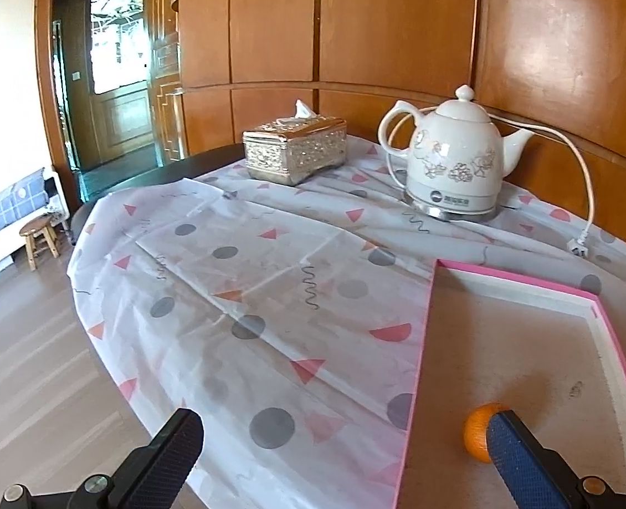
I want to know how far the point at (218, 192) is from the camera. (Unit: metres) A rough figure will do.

0.57 m.

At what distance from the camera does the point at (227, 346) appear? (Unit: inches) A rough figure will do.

Around 11 in.

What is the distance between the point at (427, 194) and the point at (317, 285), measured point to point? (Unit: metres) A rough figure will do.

About 0.24 m, straight-line.

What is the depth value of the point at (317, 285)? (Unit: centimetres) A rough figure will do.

34 cm, roughly.

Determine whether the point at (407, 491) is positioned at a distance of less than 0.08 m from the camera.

no

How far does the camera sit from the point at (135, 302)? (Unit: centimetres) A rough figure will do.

Roughly 33 cm from the viewpoint.

